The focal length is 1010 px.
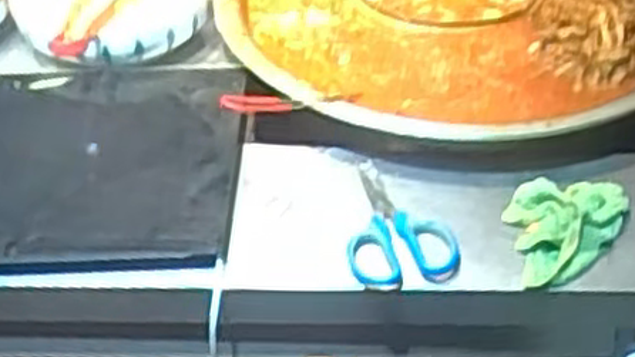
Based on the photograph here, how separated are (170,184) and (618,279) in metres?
0.427

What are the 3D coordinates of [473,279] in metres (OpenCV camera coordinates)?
(0.140, 0.091, 0.904)

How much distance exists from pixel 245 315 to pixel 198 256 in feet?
0.225

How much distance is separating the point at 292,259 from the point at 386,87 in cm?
23.3

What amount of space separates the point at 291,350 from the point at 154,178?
21.2 cm

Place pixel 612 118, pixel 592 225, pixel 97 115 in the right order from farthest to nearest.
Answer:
pixel 97 115 → pixel 612 118 → pixel 592 225

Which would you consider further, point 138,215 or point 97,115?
point 97,115

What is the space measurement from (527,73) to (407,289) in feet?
1.049

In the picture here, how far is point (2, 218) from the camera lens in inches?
36.91

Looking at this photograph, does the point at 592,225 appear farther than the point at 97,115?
No

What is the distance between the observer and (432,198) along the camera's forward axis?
1005 millimetres

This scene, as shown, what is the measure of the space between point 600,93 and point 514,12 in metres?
0.192

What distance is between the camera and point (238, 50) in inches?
43.92

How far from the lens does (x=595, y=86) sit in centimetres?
103.9

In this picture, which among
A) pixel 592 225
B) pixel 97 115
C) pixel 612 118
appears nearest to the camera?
pixel 592 225

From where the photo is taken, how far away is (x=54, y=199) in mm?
948

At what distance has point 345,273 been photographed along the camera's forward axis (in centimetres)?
93.9

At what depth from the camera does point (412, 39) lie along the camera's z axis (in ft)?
3.753

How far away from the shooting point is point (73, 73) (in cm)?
113.7

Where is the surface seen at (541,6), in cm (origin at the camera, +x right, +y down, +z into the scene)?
(26.1, -20.1, 115.3)

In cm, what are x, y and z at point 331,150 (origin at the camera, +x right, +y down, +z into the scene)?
(1.4, -3.0, 105.7)

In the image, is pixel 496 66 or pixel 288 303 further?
pixel 496 66

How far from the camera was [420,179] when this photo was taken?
102.7 cm
